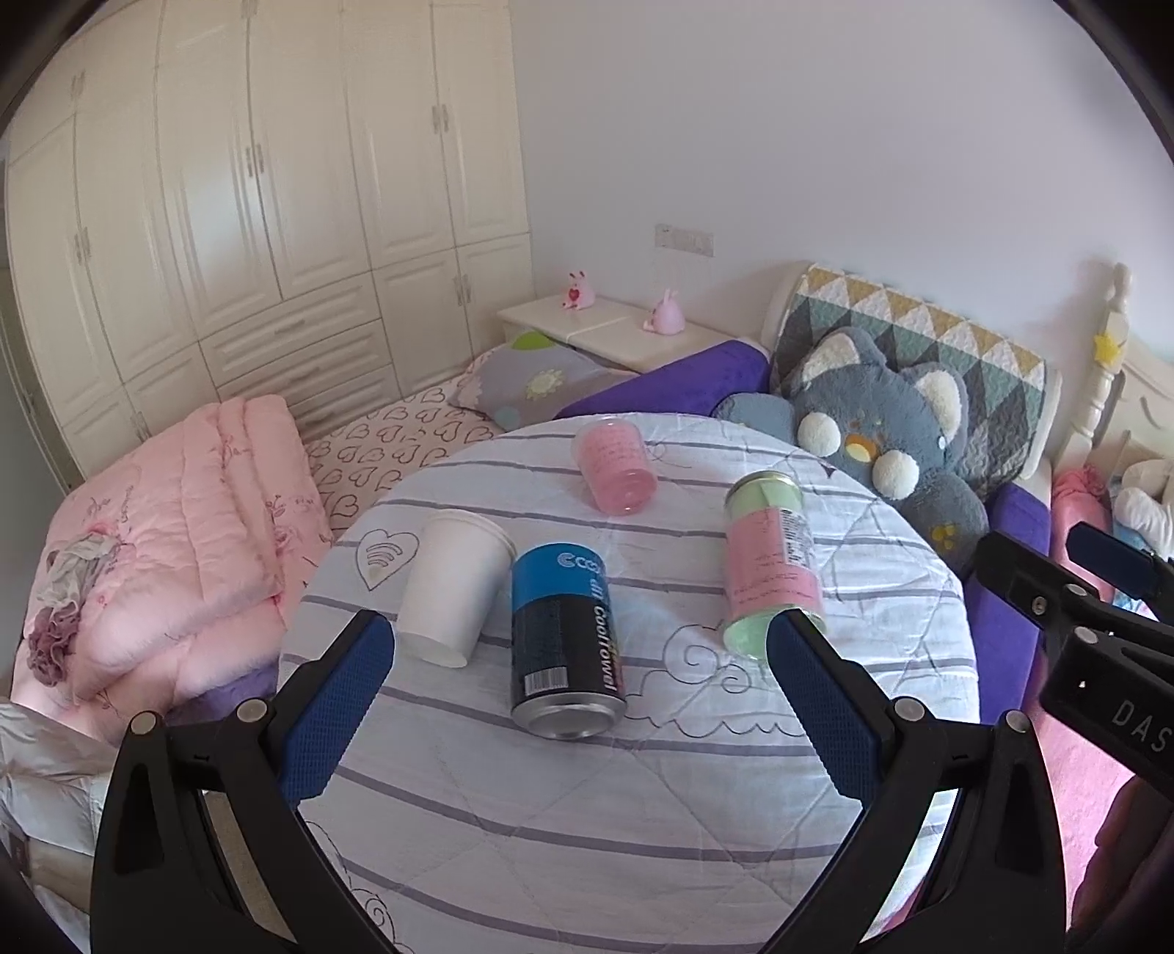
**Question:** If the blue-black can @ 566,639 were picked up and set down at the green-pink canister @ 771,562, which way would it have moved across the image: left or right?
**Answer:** right

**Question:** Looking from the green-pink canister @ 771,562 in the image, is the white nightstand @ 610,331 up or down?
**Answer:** up

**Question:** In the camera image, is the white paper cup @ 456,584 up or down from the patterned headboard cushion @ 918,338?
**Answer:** down

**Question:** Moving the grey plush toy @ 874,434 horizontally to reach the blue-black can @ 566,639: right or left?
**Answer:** left

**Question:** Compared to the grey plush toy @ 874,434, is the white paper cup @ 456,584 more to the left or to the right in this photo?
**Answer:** left

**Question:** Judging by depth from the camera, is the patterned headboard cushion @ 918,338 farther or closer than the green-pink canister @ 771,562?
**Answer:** farther

